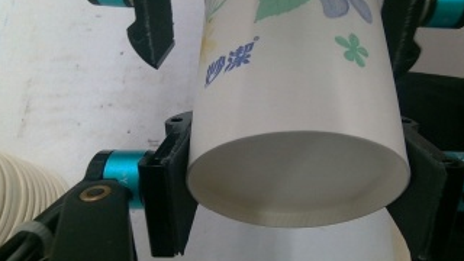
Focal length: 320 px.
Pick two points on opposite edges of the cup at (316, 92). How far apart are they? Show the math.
Real size: about 4.8 cm
Endpoints: (197, 92), (395, 92)
Size in the image = 395 - 197 = 198 px
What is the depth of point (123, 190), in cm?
7.1
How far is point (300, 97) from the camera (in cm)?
6.2
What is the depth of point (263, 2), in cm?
7.3
